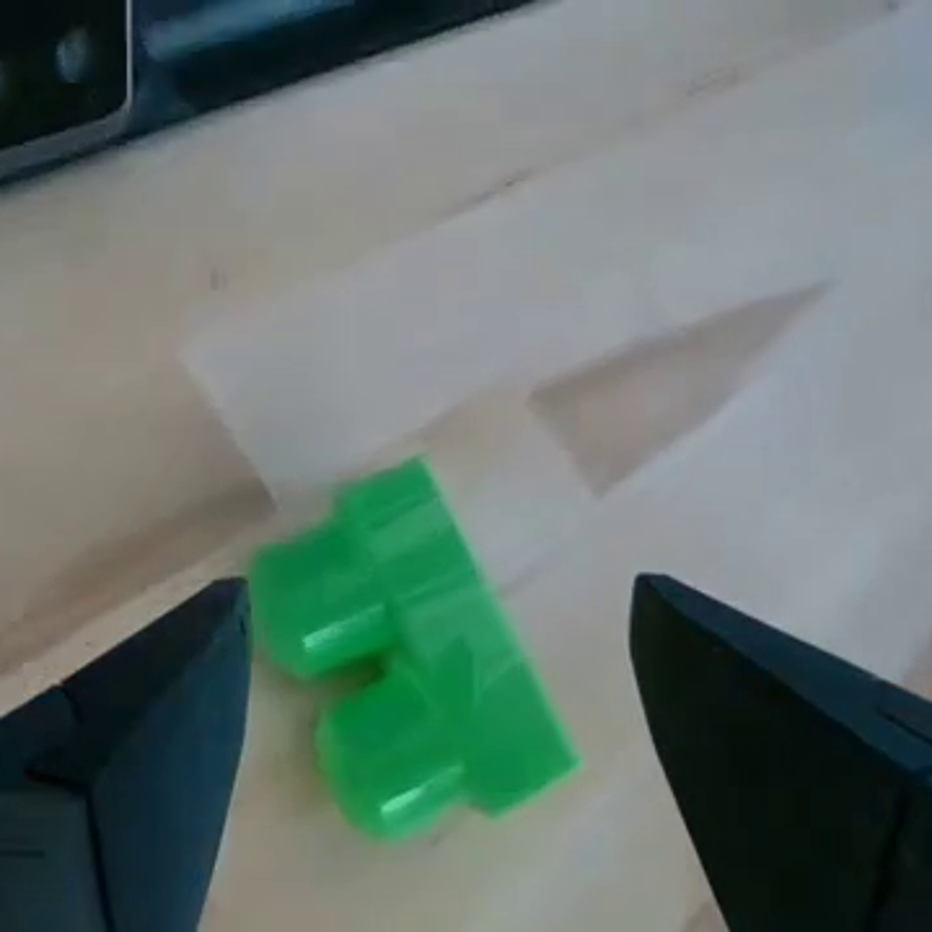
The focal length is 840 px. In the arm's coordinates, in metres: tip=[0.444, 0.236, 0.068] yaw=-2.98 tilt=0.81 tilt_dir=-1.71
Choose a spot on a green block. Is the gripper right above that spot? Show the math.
Green block: at (374, 596)
Spot straight below the gripper: (342, 678)
Gap right in the image ≈ 0.003 m
Gap up in the image ≈ 0.013 m
Image right, in the arm's axes = (cos(yaw), sin(yaw)) = (cos(-2.98), sin(-2.98)) = (-0.987, -0.161)
Image up, in the arm's axes = (-sin(yaw), cos(yaw)) = (0.161, -0.987)
Move = gap right × image right + gap up × image up = 0.003 × (-0.987, -0.161) + 0.013 × (0.161, -0.987) = (-0.001, -0.013) m
New position = tip + move = (0.444, 0.236) + (-0.001, -0.013) = (0.443, 0.223) m
Length of the move = √((-0.001)² + (-0.013)²) = 0.013 m
Lined up (within 0.02 m)? 0.013 < 0.02, so yes
